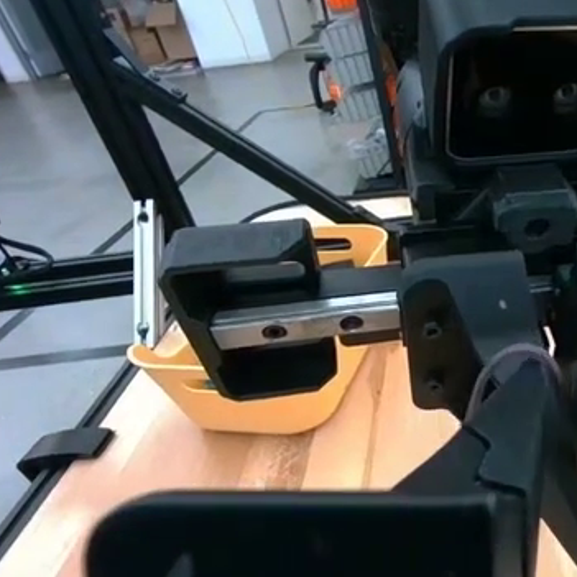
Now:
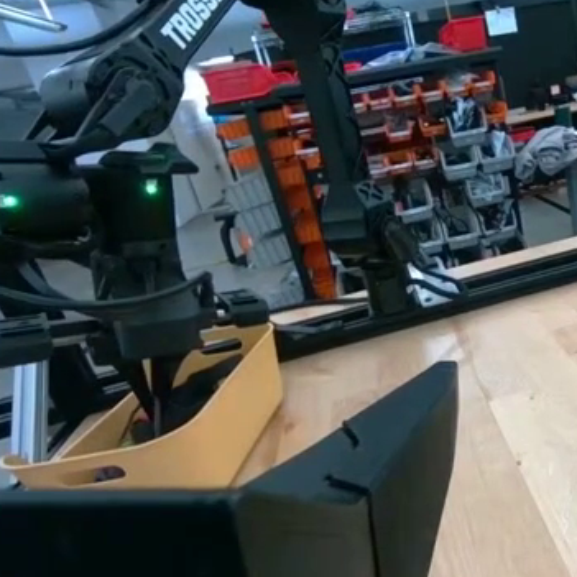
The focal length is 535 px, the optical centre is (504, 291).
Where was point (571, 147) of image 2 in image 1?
out of view
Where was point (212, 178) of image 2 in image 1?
[304, 10]
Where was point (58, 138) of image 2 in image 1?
moved
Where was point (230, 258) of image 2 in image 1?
[317, 103]
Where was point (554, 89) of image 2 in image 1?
out of view
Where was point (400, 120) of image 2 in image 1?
out of view
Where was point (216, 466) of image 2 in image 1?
[330, 389]
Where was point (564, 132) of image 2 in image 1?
out of view
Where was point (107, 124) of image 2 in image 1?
moved
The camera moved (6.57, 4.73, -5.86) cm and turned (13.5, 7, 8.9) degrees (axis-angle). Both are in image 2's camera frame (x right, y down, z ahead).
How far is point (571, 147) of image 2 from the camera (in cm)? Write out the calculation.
Match in image 1: out of view, so can't triangulate
Depth ≈ 220.3 cm
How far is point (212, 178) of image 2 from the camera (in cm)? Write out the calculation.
Match in image 1: (304, 10)
Lens distortion: small
Without the rotation = (304, 10) rotated by (-13.5, -7, -8.9) degrees = (215, 181)
Shift in x = 215 − 212 = 3 px, too small to triangulate
Depth ≈ 540.6 cm
